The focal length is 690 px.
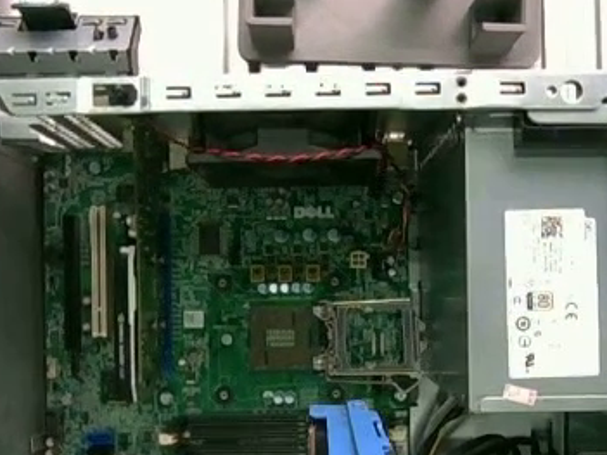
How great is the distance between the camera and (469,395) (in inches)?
12.18

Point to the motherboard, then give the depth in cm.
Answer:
(249, 317), 45.3 cm

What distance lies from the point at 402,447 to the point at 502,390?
5.98 inches

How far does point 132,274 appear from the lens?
0.388m

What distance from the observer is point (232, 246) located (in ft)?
1.502

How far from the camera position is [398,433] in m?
0.435

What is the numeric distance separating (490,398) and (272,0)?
0.944 feet

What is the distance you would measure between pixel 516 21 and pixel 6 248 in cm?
34.7

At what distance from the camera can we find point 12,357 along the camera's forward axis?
41.1 centimetres

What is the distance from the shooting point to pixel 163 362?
0.439 metres

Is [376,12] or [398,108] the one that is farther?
[376,12]

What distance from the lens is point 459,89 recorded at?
12.08 inches

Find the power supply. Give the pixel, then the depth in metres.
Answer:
(549, 286), 0.313 metres

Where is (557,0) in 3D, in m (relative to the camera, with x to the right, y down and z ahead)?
(0.177, -0.157, 0.486)

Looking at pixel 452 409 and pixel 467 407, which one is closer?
pixel 467 407

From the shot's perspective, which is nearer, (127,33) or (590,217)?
(590,217)

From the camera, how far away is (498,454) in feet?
1.473

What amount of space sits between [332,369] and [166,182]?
0.166m

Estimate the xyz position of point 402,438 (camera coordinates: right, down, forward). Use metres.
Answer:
(0.064, 0.137, 0.433)
